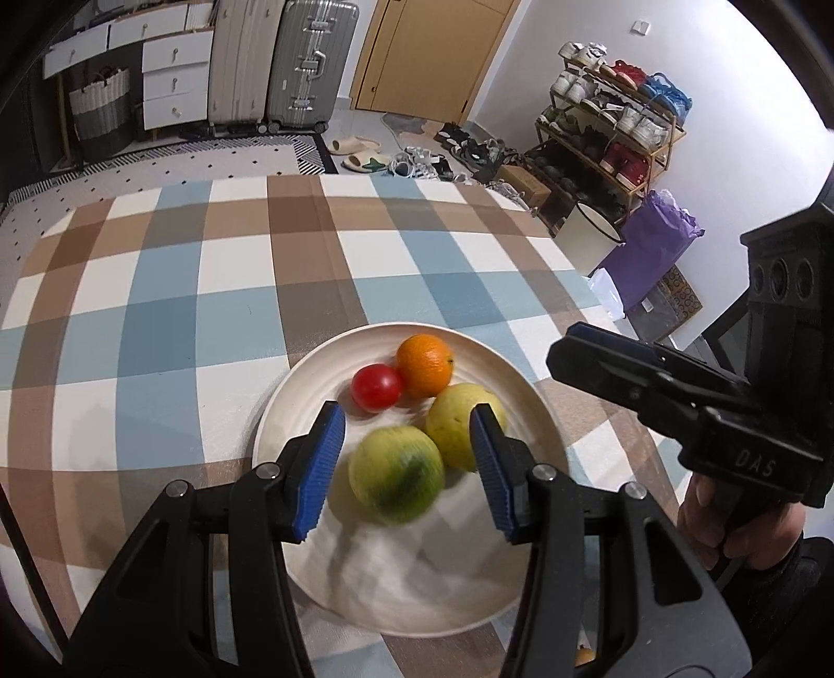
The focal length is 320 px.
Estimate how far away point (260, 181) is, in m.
0.311
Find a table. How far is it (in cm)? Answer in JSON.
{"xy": [209, 292], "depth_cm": 21.2}
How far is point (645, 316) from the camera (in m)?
1.179
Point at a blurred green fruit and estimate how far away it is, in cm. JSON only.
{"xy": [396, 480], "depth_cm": 13.3}
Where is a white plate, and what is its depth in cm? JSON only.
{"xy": [292, 418], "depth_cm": 16.9}
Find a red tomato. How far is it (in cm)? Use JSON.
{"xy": [376, 387], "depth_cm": 17.7}
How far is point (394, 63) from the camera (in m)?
1.564
